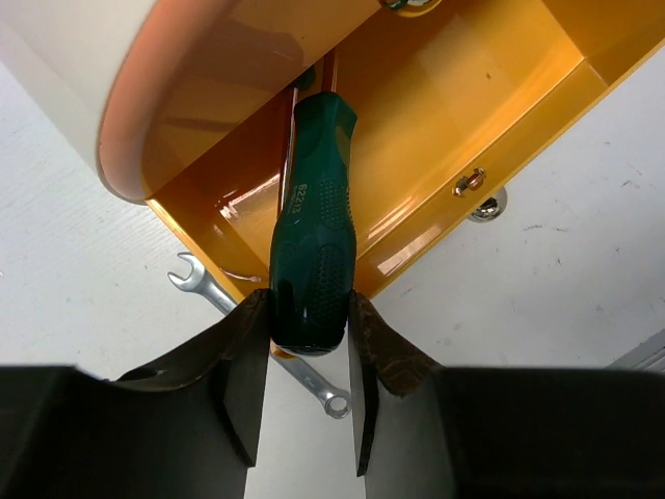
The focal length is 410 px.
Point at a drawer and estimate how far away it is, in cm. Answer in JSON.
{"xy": [464, 87], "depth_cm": 21.7}
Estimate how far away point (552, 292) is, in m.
0.338
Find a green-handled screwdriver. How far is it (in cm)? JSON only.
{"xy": [313, 250], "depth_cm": 13.4}
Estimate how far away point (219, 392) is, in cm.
7.5
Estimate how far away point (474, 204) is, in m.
0.171
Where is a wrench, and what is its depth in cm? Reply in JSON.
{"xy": [336, 399], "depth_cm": 34.0}
